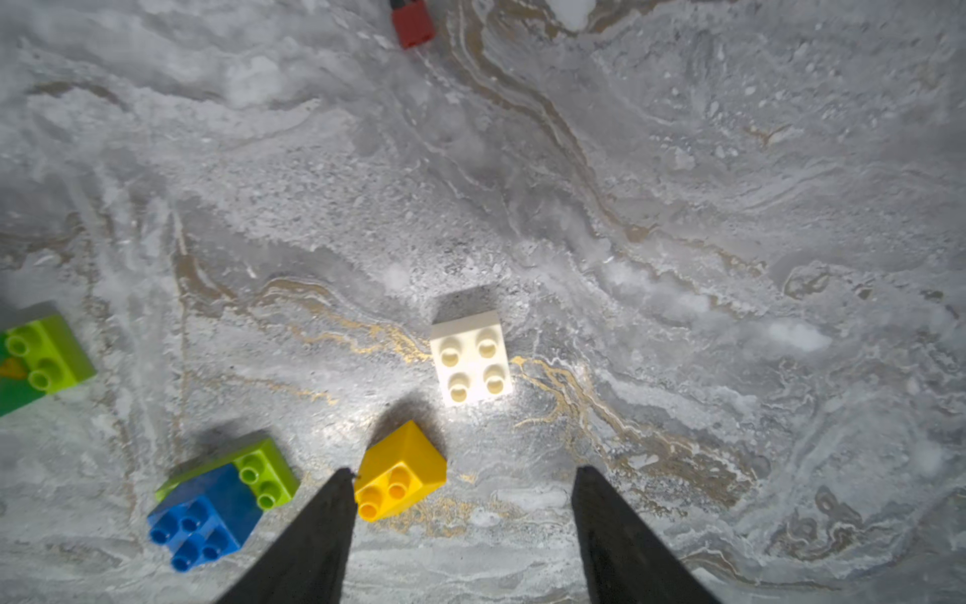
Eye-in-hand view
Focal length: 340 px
> Which side would I find the loose yellow brick at 400,473 on relative to my fingers, left or right?
left
> Estimate how much forward motion is left before the fingertips come level with the white brick at 471,358. Use meters.
0.058
> How far does the hand have to reach forward to get level with the loose yellow brick at 400,473? Use meters.
0.039
